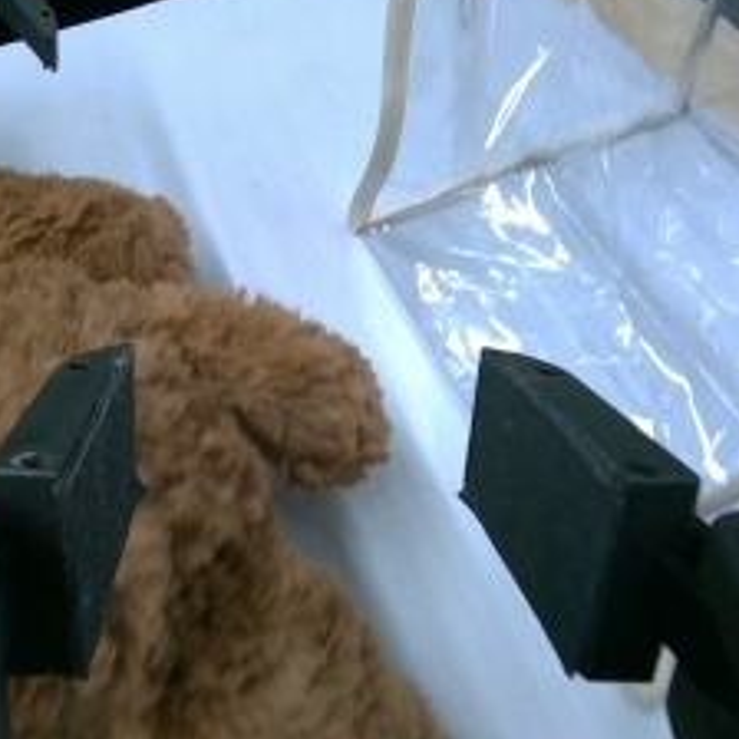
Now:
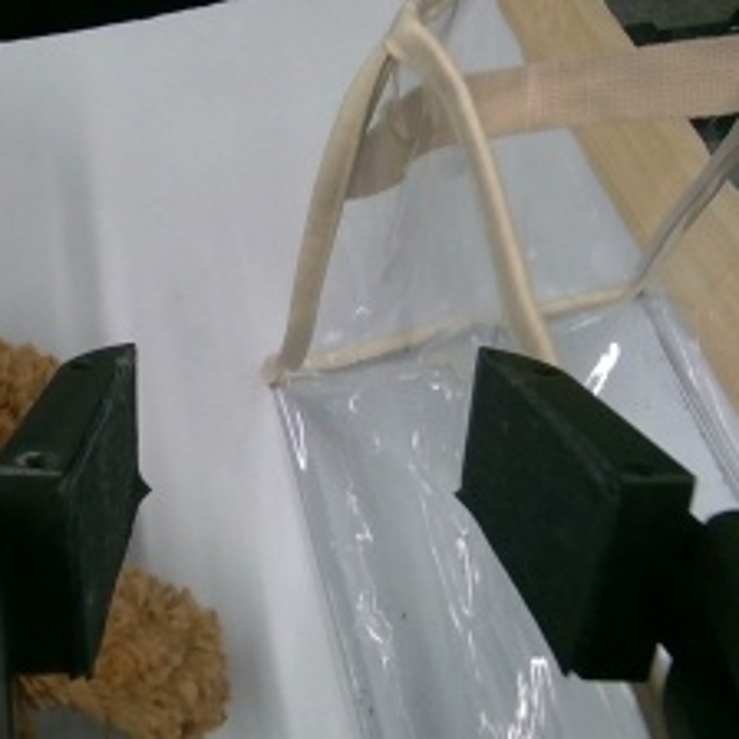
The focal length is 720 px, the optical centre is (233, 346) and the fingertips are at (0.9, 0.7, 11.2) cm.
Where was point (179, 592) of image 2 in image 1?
[327, 332]
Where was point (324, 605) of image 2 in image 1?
[456, 408]
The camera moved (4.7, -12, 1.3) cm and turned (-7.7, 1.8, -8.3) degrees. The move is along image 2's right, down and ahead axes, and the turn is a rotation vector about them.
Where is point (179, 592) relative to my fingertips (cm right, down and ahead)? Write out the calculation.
In image 1: (327, 332)
Lens distortion: small
With the camera's turn undone = (327, 332) rotated by (7.7, -1.8, 8.3) degrees = (313, 247)
Disparity in y = 247 − 592 = -345 px
Pixels from centre = 247 − 346 = -99 px
Depth = (focal length × move down − pixels from centre × move ahead) ÷ disparity = (720 × (-12) − (-99) × 1.3) ÷ (-345) = (-8640 − (-128.7)) ÷ (-345) = -8511.3 ÷ (-345) = 24.7 cm
Right of the camera = (x − centre x) × depth ÷ focal length = (179 − 233) × 24.7 ÷ 720 = -1.9 cm
Down from the camera = (y − centre y) × depth ÷ focal length = (592 − 346) × 24.7 ÷ 720 = 8.4 cm
From the fingertips = (right, down, depth) − fingertips = (-1.9, 8.4, 24.7) − (0.9, 0.7, 11.2) = (-2.8, 7.7, 13.5) cm
Between the fingers? no
